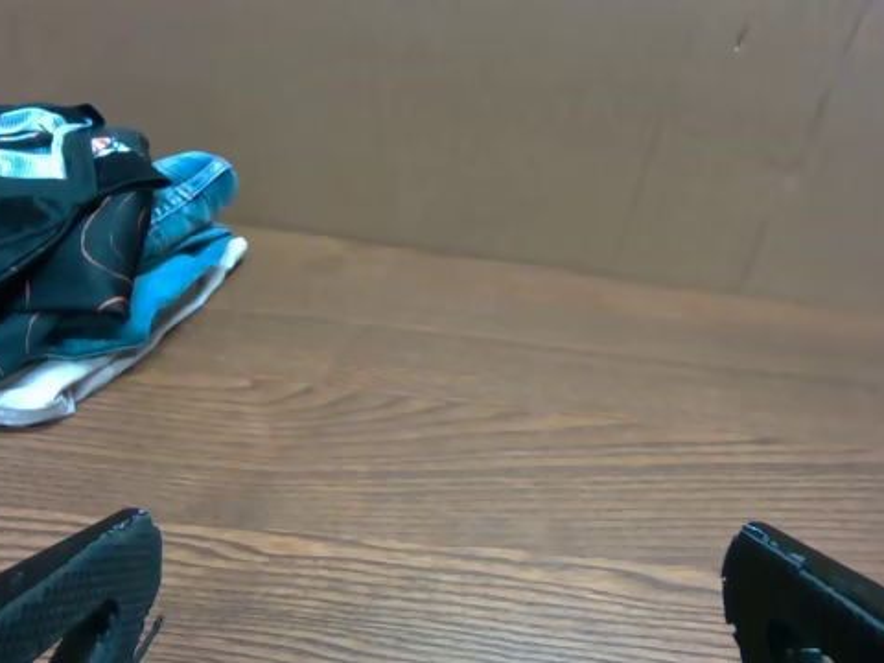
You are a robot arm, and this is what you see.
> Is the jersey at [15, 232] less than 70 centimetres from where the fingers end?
Yes
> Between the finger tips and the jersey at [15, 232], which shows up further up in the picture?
The jersey at [15, 232]
